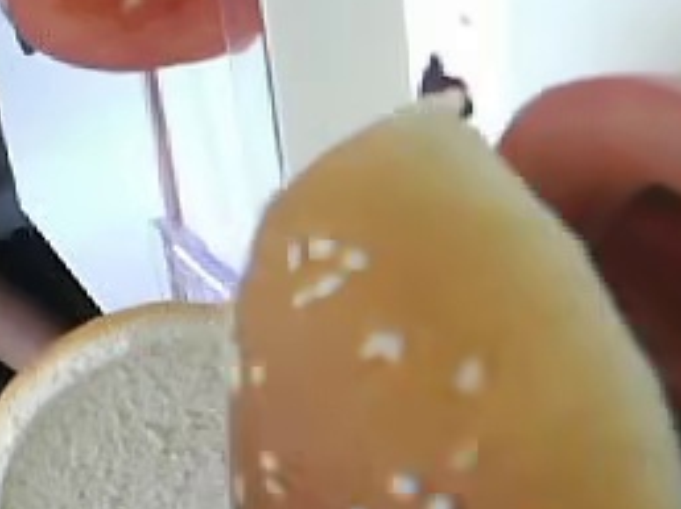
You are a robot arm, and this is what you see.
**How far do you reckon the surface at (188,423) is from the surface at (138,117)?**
17.3 cm

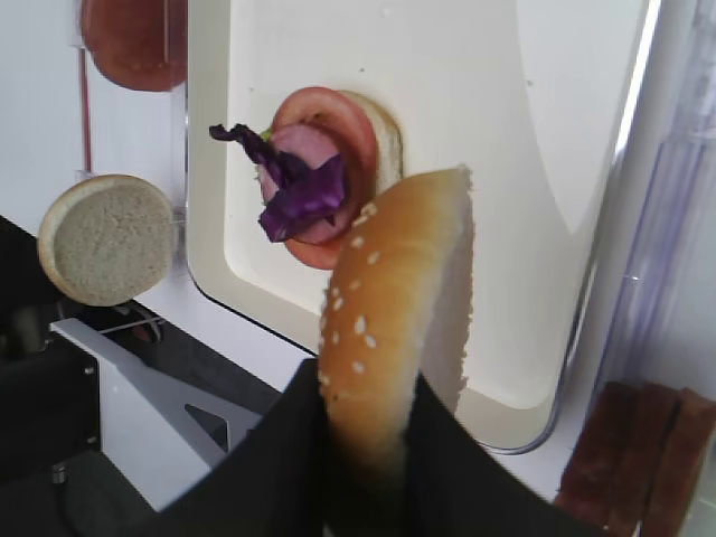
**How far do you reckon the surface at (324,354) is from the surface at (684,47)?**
17.6 cm

